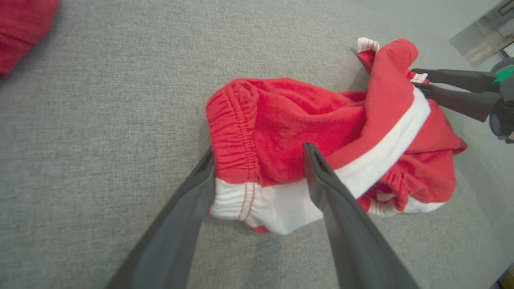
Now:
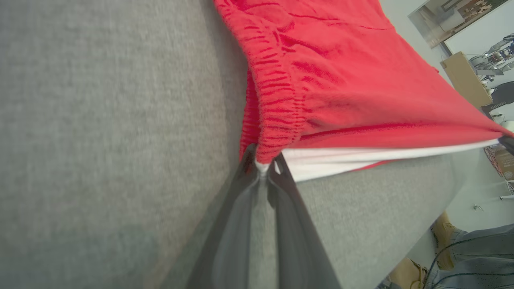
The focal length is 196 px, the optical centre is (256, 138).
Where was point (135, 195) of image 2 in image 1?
out of view
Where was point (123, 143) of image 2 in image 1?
[217, 266]
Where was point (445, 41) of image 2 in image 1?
[505, 49]
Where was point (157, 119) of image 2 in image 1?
[237, 242]
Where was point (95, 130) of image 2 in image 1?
[200, 258]
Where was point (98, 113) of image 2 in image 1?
[201, 244]
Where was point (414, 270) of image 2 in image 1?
out of view
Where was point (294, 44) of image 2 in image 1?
hidden
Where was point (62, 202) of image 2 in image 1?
out of view
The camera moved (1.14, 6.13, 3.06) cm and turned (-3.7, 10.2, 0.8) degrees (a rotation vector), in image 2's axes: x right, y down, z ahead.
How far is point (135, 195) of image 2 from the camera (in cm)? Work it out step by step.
In image 1: out of view, so can't triangulate
Depth by eye: about 7.1 cm
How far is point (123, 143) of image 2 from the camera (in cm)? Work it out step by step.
In image 1: (217, 266)
Lens distortion: small
Without the rotation = (217, 266) rotated by (3.7, -10.2, -0.8) degrees = (183, 255)
Shift in y = 255 - 143 = 112 px
Pixels from centre = 255 - 138 = 117 px
Depth = (focal length * move down - pixels from centre * move ahead) / shift = (196 * 6.13 - 117 * 3.06) / 112 = (1201.48 - 358.02) / 112 = 843.46 / 112 = 7.5 cm
